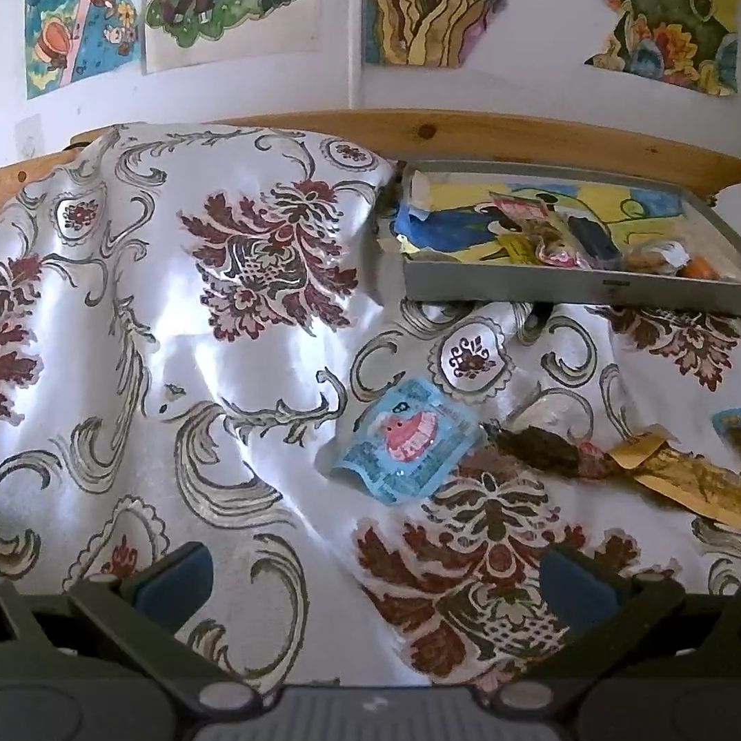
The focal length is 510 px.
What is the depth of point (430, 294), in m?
0.394
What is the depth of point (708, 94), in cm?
48.9
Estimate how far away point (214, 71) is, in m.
0.554
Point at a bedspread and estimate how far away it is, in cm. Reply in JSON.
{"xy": [144, 363], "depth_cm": 26.7}
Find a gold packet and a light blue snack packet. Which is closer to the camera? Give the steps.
Gold packet: pixel (696, 484), depth ≈ 27.1 cm
Light blue snack packet: pixel (412, 437), depth ≈ 30.4 cm
Compare the depths: 27.1 < 30.4
Answer: gold packet
